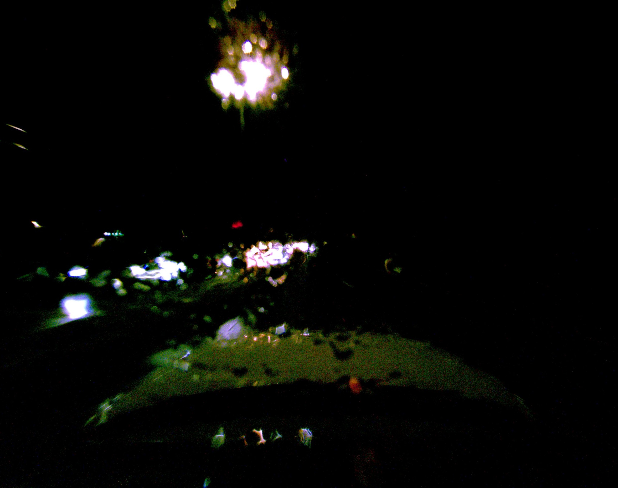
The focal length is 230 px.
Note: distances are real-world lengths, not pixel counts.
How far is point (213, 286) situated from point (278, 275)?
418 centimetres

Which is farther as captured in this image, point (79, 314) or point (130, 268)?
point (130, 268)

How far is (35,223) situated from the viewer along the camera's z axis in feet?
82.8

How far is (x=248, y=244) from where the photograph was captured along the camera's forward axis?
1036 cm

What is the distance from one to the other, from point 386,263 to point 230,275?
10.7 metres

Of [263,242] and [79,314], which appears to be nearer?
[79,314]

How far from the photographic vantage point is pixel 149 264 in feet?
29.4

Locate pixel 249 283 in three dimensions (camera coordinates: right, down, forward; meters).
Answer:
(-2.48, 1.56, 9.05)

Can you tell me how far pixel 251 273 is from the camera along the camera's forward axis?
1265 centimetres

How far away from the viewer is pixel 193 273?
34.1 feet

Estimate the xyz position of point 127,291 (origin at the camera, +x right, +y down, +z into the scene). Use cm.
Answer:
(-696, 180, 865)

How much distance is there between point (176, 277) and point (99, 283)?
11.1ft

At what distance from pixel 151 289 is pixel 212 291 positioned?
3.46m

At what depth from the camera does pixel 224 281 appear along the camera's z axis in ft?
31.7

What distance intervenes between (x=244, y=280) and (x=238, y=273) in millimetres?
2796

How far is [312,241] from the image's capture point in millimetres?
67381

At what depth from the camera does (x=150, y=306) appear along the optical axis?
561cm

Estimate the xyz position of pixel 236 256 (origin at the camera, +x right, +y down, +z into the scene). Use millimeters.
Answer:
(-5431, 937, 16323)

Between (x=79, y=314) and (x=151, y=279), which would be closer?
(x=79, y=314)

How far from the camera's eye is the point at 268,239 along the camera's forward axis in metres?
10.6

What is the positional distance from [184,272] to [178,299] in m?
4.02
